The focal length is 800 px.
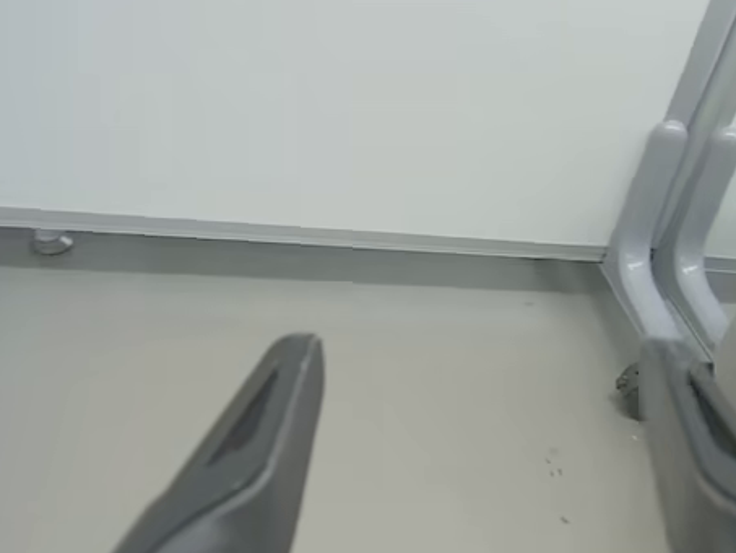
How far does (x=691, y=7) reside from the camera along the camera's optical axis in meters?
0.714

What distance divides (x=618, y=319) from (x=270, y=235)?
39.7 cm

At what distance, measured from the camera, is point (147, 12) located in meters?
0.670

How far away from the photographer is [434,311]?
85.1cm

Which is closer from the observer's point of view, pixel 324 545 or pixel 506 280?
pixel 324 545

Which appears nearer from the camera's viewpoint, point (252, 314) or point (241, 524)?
point (241, 524)

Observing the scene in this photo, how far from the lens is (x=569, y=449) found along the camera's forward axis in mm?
719

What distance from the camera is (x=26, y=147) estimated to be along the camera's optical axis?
2.389 feet

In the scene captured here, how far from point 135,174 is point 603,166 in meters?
0.453

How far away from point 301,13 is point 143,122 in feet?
0.552

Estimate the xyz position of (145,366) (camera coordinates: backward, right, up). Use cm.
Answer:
(-73.5, -19.6, -8.1)

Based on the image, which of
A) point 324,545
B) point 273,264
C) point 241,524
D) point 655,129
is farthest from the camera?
point 273,264

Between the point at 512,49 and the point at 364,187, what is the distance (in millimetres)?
190

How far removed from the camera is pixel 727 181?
812 millimetres

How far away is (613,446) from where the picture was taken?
0.729 metres

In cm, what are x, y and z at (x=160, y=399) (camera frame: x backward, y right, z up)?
(-70.9, -17.7, -10.7)

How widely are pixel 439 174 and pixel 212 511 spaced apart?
72.8 cm

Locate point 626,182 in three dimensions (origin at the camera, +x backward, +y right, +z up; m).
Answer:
(-0.821, 0.272, 0.099)

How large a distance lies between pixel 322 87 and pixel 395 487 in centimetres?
35.4

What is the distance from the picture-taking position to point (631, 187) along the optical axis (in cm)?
82.2

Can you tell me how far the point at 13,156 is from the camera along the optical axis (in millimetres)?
732

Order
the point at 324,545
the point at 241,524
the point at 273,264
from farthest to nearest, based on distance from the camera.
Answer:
1. the point at 273,264
2. the point at 324,545
3. the point at 241,524

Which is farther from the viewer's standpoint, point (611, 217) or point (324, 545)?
point (611, 217)
